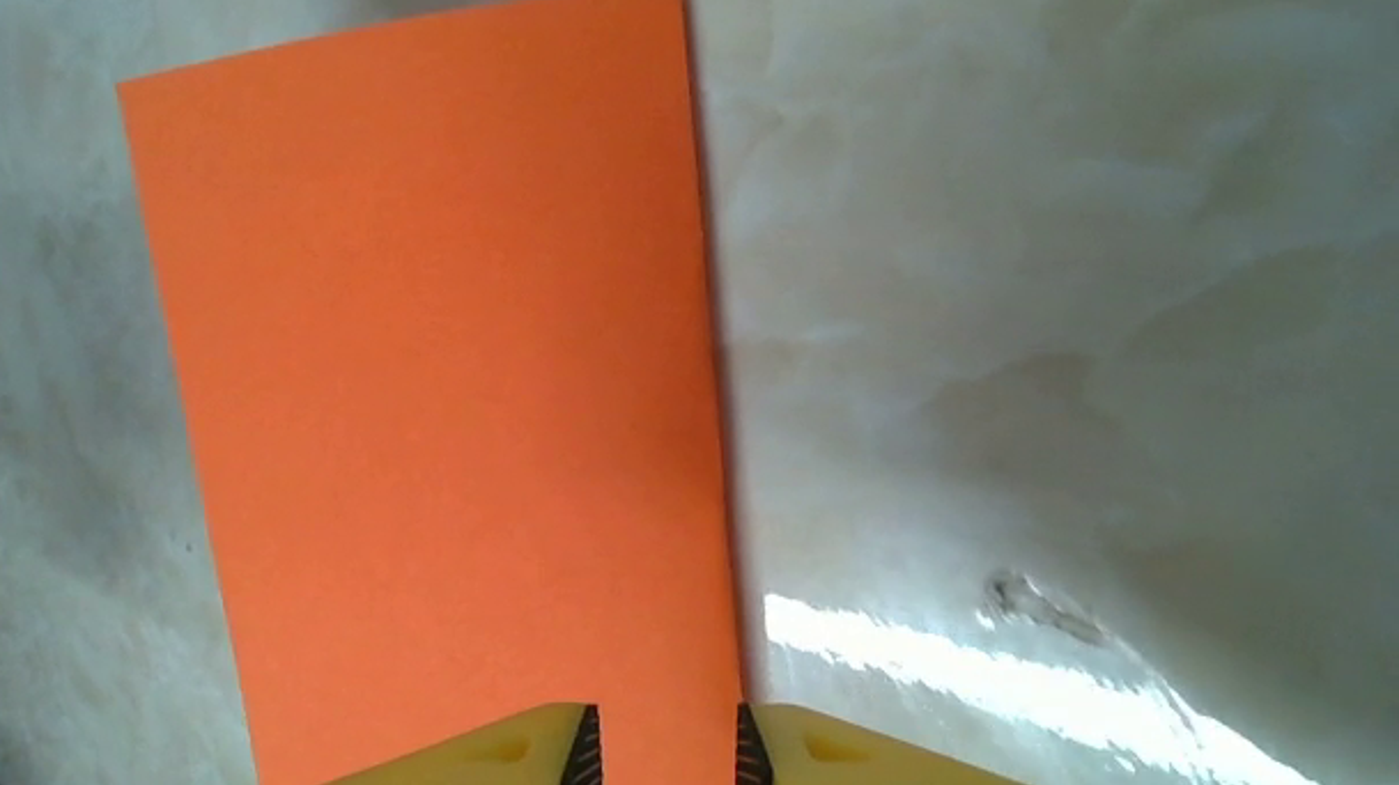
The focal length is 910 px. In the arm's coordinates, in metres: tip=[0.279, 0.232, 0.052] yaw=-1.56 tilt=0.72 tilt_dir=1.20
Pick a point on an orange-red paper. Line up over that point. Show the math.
Orange-red paper: pixel (426, 228)
Spot straight below the gripper: (859, 611)
Error right in the picture ≈ -0.059 m
Error up in the picture ≈ 0.053 m
Picture right, in the arm's axes = (cos(yaw), sin(yaw)) = (cos(-1.56), sin(-1.56)) = (0.011, -1.000)
Picture up, in the arm's axes = (-sin(yaw), cos(yaw)) = (1.000, 0.011)
Move = error right · picture right + error up · picture up = -0.059 · (0.011, -1.000) + 0.053 · (1.000, 0.011) = (0.052, 0.060) m
New position = tip + move = (0.279, 0.232) + (0.052, 0.060) = (0.331, 0.292) m
Length of the move = √(0.052² + 0.060²) = 0.079 m
Lined up before moving (within 0.02 m)? 0.079 ≥ 0.02, so no
